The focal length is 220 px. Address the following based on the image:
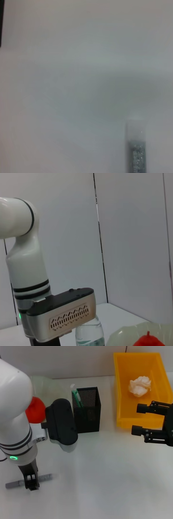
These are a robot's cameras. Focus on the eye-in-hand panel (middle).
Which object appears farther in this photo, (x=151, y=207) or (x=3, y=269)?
(x=3, y=269)

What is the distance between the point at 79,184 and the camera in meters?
0.93

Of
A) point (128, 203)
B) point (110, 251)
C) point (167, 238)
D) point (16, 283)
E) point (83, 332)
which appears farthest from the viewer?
point (110, 251)

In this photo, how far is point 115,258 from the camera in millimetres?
891

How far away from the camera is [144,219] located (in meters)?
0.69

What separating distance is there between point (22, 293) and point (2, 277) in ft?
1.75

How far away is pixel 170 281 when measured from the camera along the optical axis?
2.074ft

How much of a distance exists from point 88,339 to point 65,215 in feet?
1.96

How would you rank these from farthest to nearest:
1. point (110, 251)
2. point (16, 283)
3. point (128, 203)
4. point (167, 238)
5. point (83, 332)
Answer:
point (110, 251) → point (128, 203) → point (167, 238) → point (83, 332) → point (16, 283)

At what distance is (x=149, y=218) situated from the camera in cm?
67.6

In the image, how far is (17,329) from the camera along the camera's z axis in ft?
2.65

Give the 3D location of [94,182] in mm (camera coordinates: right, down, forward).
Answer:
(37, -335, 953)

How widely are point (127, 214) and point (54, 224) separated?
30.6cm

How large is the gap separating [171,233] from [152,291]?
8.22 inches

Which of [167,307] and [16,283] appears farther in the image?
[167,307]

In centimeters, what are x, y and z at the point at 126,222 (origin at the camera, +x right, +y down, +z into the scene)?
(14.4, -13.3, 78.7)

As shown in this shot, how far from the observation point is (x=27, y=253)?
34.8 centimetres

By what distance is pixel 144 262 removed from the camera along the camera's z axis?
727 mm

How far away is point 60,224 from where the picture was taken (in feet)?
2.98

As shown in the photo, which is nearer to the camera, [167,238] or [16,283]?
[16,283]

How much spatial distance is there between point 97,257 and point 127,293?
217mm

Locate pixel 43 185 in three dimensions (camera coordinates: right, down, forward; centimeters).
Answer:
(-17.3, -29.7, 87.5)

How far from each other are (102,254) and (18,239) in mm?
652
